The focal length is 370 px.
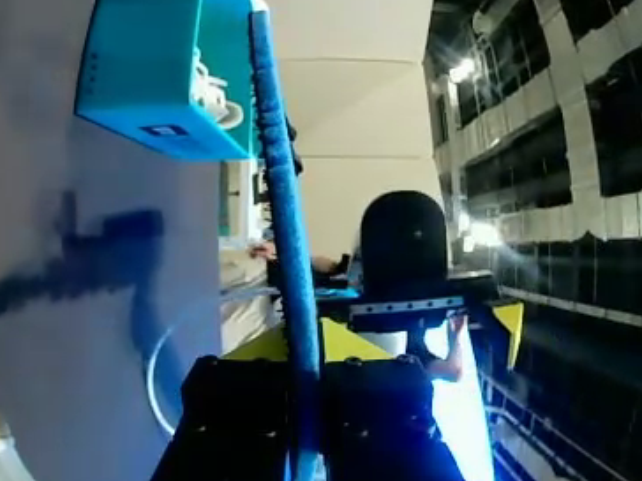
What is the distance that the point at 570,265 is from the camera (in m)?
4.37

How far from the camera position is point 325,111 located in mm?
2600

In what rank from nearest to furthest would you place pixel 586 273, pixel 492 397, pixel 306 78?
pixel 306 78
pixel 586 273
pixel 492 397

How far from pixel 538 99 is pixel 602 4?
1811 mm

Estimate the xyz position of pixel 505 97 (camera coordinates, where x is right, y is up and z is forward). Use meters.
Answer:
(3.126, 2.272, 5.364)

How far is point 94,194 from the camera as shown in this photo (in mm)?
382

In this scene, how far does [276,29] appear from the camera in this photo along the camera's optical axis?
2454mm

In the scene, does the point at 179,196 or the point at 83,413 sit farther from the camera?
the point at 179,196

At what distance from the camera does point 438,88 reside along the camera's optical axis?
6.75 meters

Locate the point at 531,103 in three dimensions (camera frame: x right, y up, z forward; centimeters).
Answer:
(322.0, 194.2, 470.3)

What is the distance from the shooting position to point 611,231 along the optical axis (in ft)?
11.62

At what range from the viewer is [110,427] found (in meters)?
0.39

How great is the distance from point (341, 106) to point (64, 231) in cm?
251.9

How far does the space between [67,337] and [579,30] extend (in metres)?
5.66

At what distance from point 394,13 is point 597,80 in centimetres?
315.7

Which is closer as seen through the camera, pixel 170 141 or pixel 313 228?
pixel 170 141

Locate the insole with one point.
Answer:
[281, 187]

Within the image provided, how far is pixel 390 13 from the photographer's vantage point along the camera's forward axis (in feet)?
7.49
